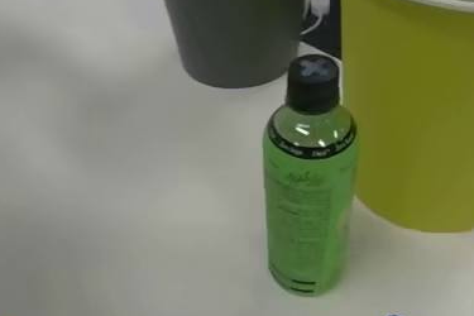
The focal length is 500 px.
1. How wide should I open the fingers to get around the bottle? (Unit: inches) Reply in plain English.
The bottle measures 2.3 in across.
2. What's the camera depth reading for the bottle? (Unit: inches) Reply in plain English.
The scene depth at the bottle is 11.8 in.
